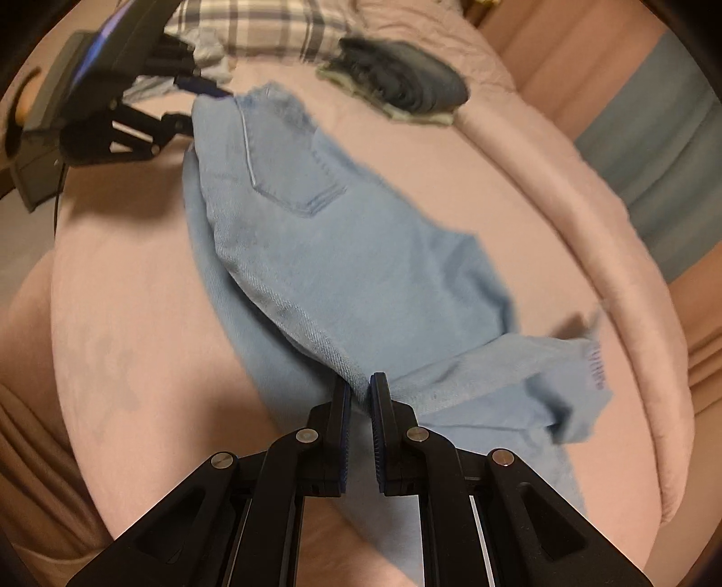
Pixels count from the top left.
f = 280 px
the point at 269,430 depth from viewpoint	0.127 m.
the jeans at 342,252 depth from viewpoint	0.165 m.
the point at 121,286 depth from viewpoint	0.145 m.
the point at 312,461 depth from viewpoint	0.066 m.
